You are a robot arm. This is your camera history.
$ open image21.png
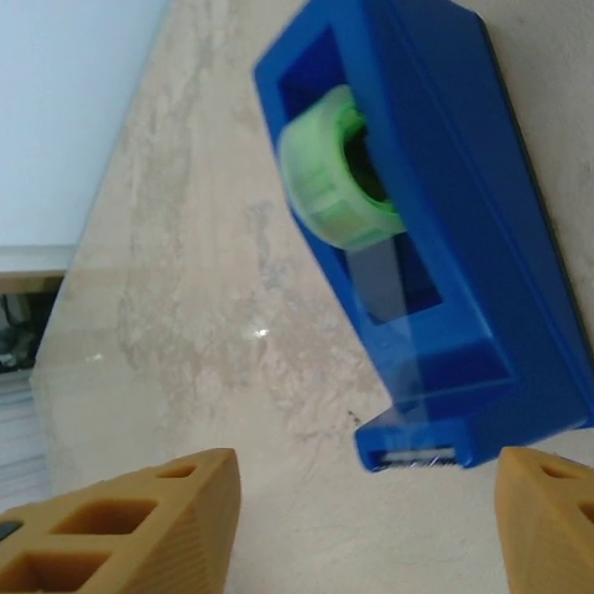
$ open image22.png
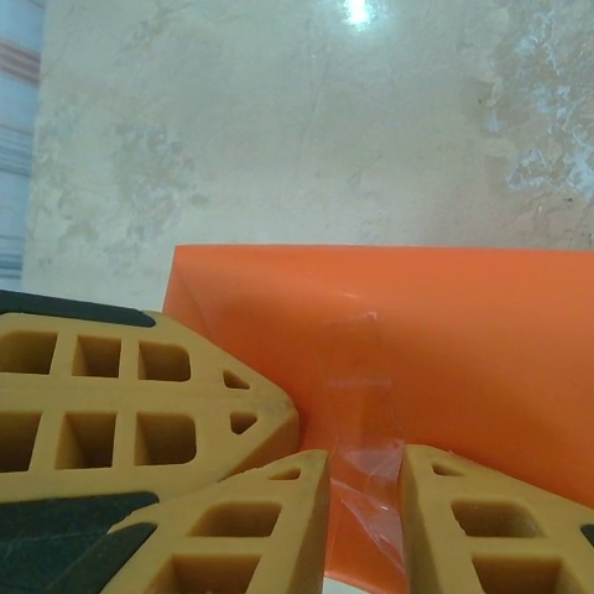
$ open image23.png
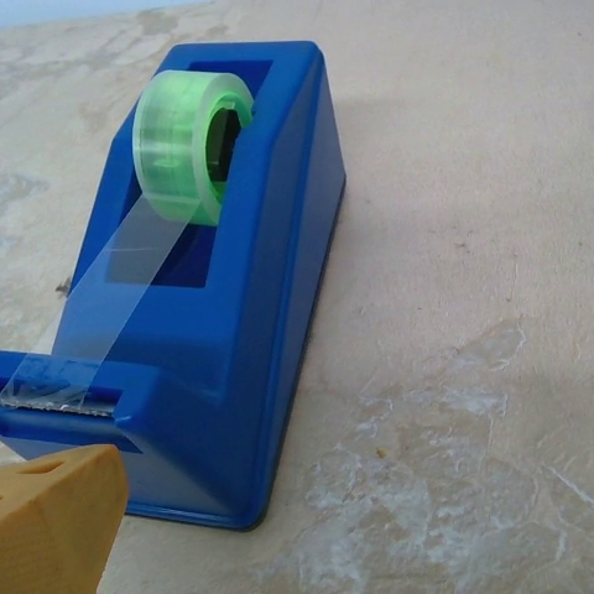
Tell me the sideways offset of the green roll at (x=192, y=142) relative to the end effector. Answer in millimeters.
left by 48 mm

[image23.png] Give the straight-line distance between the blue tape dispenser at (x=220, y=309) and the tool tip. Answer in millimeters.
57 mm

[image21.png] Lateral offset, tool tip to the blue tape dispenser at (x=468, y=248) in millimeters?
right by 27 mm

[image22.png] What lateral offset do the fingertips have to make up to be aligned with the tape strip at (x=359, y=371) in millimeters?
left by 2 mm

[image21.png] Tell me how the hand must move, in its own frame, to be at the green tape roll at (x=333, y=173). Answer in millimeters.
left by 10 mm; up by 42 mm; forward by 63 mm

